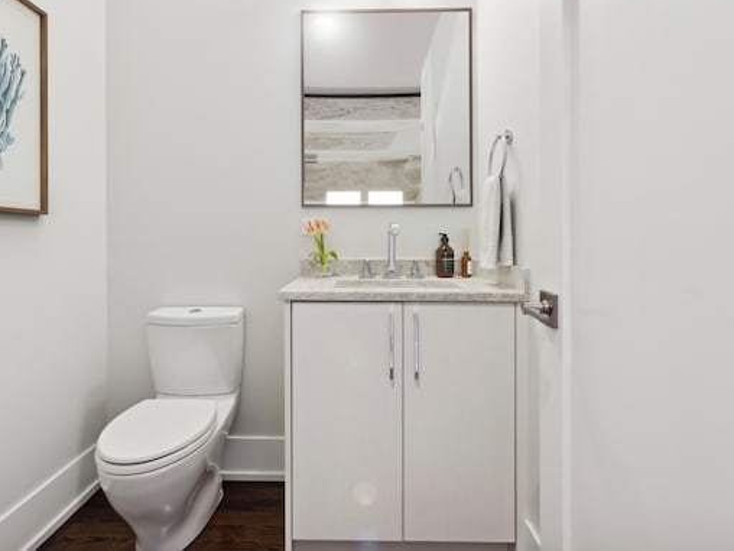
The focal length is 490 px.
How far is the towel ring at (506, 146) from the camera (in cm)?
178.7
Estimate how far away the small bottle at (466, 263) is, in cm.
215.8
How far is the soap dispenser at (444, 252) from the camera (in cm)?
214.6
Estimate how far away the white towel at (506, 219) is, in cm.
176.4
